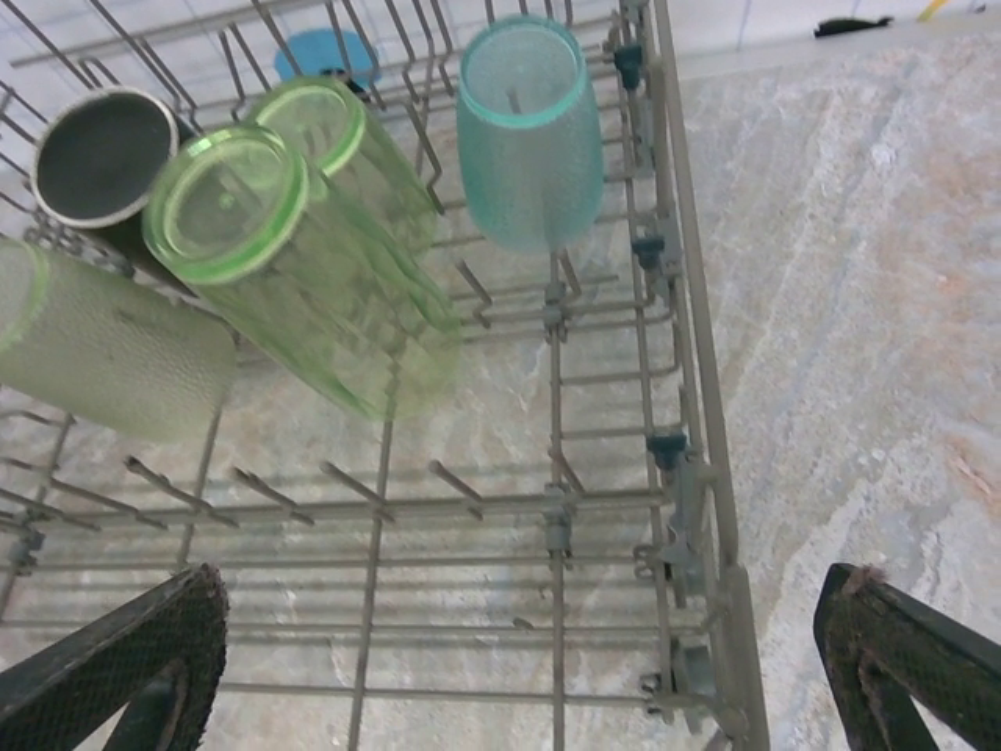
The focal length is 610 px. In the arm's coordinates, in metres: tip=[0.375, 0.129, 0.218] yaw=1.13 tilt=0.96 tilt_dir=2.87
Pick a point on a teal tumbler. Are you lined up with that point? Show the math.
Teal tumbler: at (529, 129)
Going straight down, the gripper lands at: (626, 662)
Error right in the image ≈ -0.012 m
Error up in the image ≈ 0.191 m
Image right, in the arm's axes = (cos(yaw), sin(yaw)) = (cos(1.13), sin(1.13)) = (0.427, 0.904)
Image up, in the arm's axes = (-sin(yaw), cos(yaw)) = (-0.904, 0.427)
Move = error right * image right + error up * image up = -0.012 * (0.427, 0.904) + 0.191 * (-0.904, 0.427) = (-0.178, 0.071) m
New position = tip + move = (0.375, 0.129) + (-0.178, 0.071) = (0.197, 0.200) m
Distance to move = sqrt((-0.178)^2 + 0.071^2) = 0.192 m
Lined up (within 0.02 m)? 0.192 >= 0.02, so no
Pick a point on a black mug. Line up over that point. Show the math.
Black mug: at (102, 152)
Going straight down, the gripper lands at: (626, 662)
Error right in the image ≈ -0.231 m
Error up in the image ≈ 0.230 m
Image right, in the arm's axes = (cos(yaw), sin(yaw)) = (cos(1.13), sin(1.13)) = (0.427, 0.904)
Image up, in the arm's axes = (-sin(yaw), cos(yaw)) = (-0.904, 0.427)
Move = error right * image right + error up * image up = -0.231 * (0.427, 0.904) + 0.230 * (-0.904, 0.427) = (-0.307, -0.111) m
New position = tip + move = (0.375, 0.129) + (-0.307, -0.111) = (0.068, 0.018) m
Distance to move = sqrt((-0.307)^2 + (-0.111)^2) = 0.326 m
Already lined up (within 0.02 m)? 0.326 >= 0.02, so no
